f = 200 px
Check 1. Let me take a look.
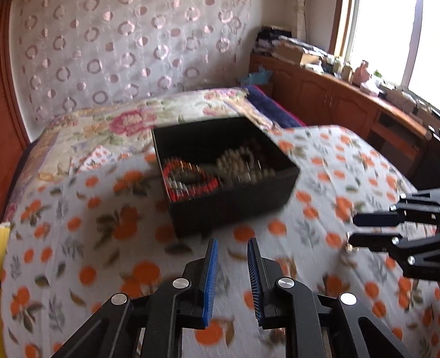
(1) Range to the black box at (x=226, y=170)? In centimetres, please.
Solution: Roughly 23.8 centimetres.
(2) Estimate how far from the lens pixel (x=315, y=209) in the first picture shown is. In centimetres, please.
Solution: Roughly 22.4 centimetres.
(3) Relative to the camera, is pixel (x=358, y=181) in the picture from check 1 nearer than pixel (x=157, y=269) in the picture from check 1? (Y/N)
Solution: N.
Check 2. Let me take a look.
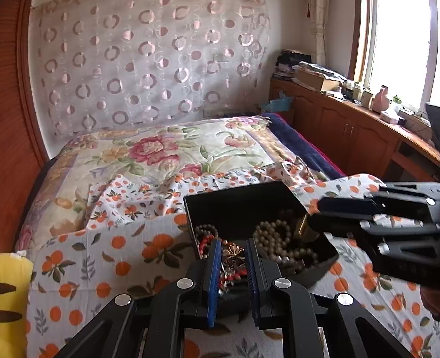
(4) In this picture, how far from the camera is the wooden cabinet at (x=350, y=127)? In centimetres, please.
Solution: Roughly 125.1 centimetres.
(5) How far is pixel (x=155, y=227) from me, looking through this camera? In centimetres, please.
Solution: Roughly 26.2 centimetres.
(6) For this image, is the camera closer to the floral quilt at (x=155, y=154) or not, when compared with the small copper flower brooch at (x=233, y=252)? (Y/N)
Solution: N.
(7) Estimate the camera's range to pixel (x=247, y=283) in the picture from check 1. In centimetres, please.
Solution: Roughly 15.8 centimetres.
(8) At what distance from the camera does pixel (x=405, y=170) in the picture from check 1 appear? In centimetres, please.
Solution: Roughly 102.0 centimetres.
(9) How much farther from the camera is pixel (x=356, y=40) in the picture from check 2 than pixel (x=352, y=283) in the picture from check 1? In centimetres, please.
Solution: 108.5 centimetres.
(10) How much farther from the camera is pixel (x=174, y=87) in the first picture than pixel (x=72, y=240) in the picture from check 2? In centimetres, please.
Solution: 168.3 centimetres.
